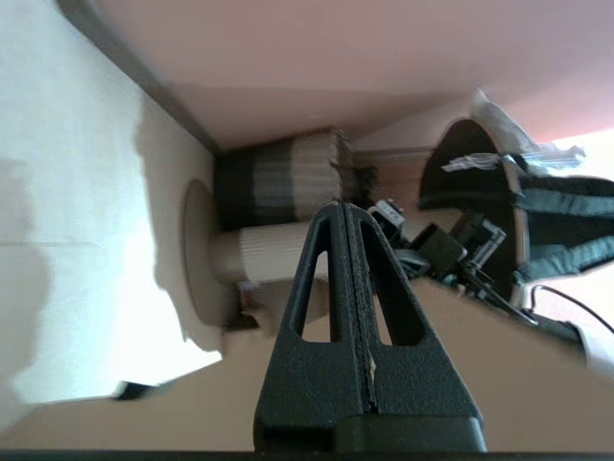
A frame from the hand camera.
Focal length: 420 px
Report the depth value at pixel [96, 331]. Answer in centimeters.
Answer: Somewhere near 61.0 centimeters.
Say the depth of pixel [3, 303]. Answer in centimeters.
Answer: 44.4 centimeters from the camera.
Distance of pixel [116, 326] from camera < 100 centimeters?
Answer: Yes.
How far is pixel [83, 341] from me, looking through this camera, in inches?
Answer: I'd say 22.8 inches.
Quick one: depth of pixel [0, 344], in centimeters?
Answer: Around 43.2 centimeters.
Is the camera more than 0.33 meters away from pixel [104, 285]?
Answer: Yes.
